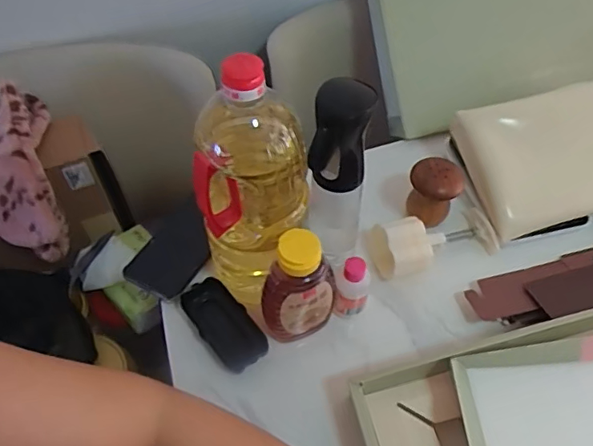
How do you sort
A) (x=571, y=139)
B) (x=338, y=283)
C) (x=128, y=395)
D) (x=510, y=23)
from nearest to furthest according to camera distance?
(x=128, y=395) → (x=338, y=283) → (x=571, y=139) → (x=510, y=23)

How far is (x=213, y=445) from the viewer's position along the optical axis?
1.275 ft

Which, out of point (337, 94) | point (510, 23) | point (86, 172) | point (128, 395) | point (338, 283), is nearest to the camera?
point (128, 395)

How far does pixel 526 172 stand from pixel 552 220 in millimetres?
64

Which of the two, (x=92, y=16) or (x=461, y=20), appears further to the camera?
(x=92, y=16)

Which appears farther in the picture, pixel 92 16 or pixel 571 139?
pixel 92 16

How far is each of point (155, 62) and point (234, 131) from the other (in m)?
0.356

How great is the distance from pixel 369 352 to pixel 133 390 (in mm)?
280

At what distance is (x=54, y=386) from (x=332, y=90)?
317mm

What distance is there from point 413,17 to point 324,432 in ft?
2.117

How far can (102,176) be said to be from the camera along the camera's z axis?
727 mm

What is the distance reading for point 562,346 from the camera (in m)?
0.479

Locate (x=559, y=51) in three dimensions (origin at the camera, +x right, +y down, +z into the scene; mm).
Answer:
(428, -278, 853)

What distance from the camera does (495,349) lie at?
0.493 metres

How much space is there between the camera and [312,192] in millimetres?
555

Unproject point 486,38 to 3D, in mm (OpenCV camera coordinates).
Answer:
(307, -298, 847)

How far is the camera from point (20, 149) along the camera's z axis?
25.16 inches

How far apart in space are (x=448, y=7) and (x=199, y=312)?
0.597 m

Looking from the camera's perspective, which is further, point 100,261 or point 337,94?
point 100,261

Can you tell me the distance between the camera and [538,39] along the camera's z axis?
84.3 centimetres

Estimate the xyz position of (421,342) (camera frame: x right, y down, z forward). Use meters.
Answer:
(0.140, 0.133, 0.587)

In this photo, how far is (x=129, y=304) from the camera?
0.707 meters

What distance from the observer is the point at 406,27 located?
0.859 m
